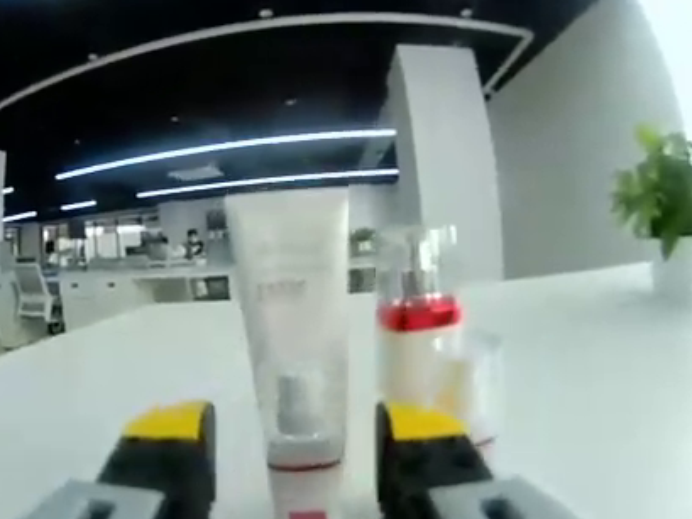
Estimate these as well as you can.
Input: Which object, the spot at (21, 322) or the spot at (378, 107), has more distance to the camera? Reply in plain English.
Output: Between the spot at (21, 322) and the spot at (378, 107), the object deeper in the scene is the spot at (378, 107).
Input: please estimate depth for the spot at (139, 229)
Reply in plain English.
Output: The spot at (139, 229) sits 4.13 meters from the camera.
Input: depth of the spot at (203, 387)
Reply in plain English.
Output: The spot at (203, 387) has a depth from the camera of 0.37 meters.
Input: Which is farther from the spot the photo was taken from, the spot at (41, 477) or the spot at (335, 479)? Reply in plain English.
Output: Of the spot at (41, 477) and the spot at (335, 479), the more remote from the camera is the spot at (41, 477).
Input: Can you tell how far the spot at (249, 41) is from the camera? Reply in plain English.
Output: From where the picture was taken, the spot at (249, 41) is about 2.53 meters away.
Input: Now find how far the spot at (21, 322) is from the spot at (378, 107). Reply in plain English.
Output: The 3D distance between the spot at (378, 107) and the spot at (21, 322) comes to 4.54 meters.
